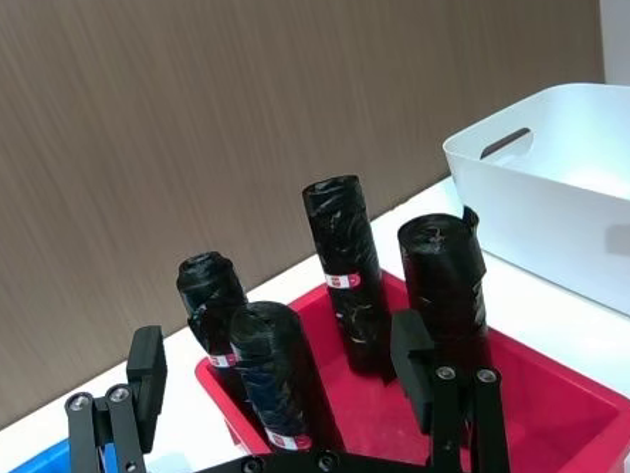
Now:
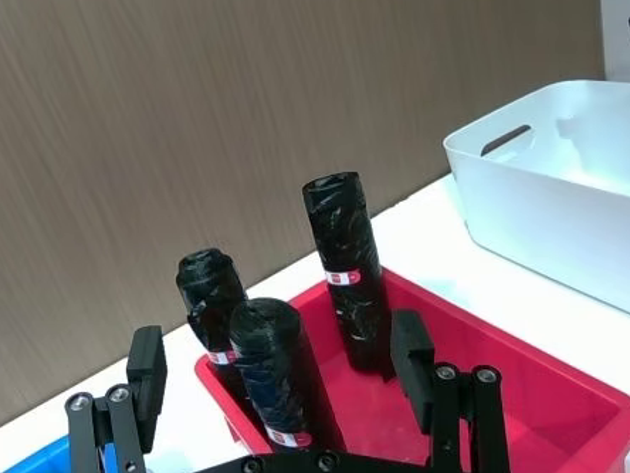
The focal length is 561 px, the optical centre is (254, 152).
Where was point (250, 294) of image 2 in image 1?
[250, 298]
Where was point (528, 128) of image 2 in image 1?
[528, 131]
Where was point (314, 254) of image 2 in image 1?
[314, 258]
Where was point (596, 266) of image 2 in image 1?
[596, 268]
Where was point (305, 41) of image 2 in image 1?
[305, 44]
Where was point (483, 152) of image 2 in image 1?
[482, 155]
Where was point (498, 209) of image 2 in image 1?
[498, 212]
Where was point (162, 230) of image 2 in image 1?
[162, 233]
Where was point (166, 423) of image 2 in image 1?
[166, 425]
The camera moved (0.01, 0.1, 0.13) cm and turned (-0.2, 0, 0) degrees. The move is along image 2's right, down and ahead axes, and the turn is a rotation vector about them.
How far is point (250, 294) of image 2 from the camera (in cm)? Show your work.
Same point in image 1: (250, 298)
Lens distortion: small
Corrected for the turn = (250, 298) rotated by (0.2, 0, 0) degrees = (250, 296)
Shift in y = 296 - 294 = 2 px, too small to triangulate
Estimated depth ≈ 62.3 cm
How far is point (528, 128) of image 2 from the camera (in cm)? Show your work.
Same point in image 1: (528, 131)
Lens distortion: small
Corrected for the turn = (528, 131) rotated by (0.2, 0, 0) degrees = (528, 129)
Shift in y = 129 - 128 = 1 px, too small to triangulate
Estimated depth ≈ 62.0 cm
